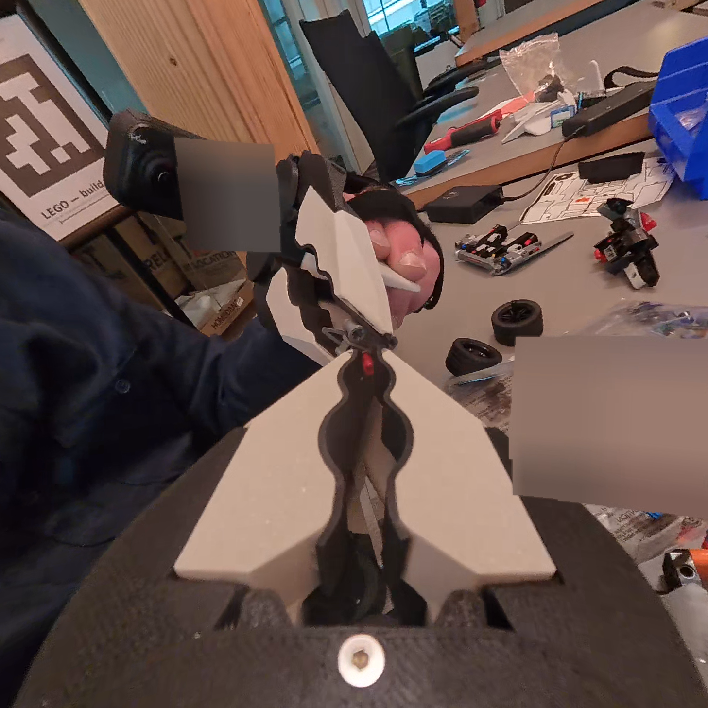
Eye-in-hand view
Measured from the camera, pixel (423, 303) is 26.9 cm away.
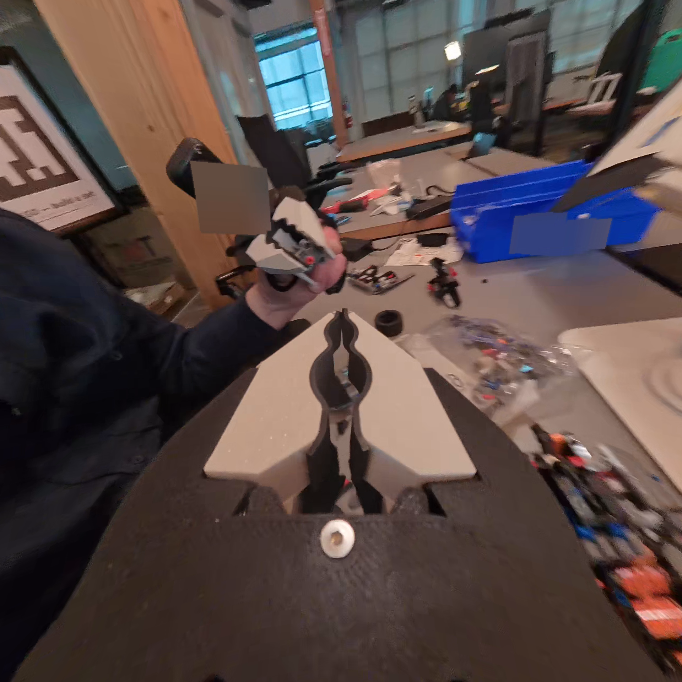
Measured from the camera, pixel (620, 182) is 30.4 cm away.
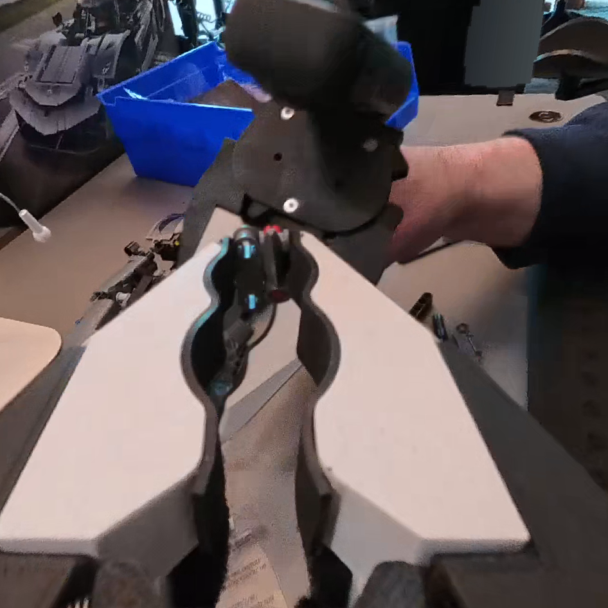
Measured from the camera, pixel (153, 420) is 7.7 cm away.
